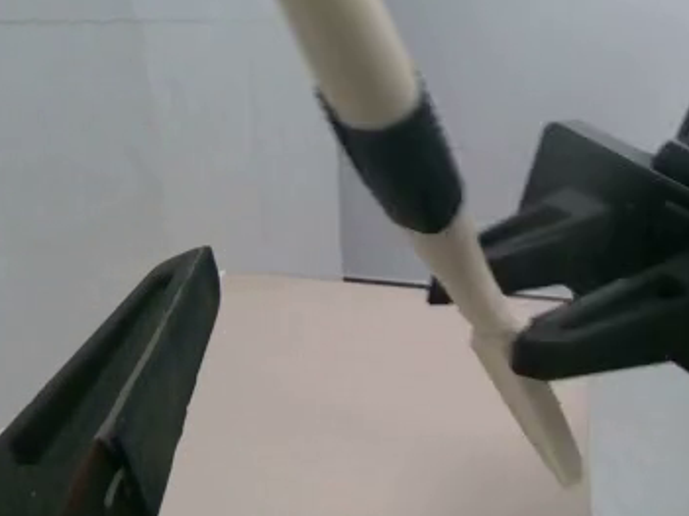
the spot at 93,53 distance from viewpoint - 77 centimeters.
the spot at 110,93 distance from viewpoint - 80 centimeters.
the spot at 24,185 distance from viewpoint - 69 centimeters.
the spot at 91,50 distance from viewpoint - 76 centimeters.
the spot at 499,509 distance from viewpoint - 56 centimeters.
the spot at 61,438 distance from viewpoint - 8 centimeters.
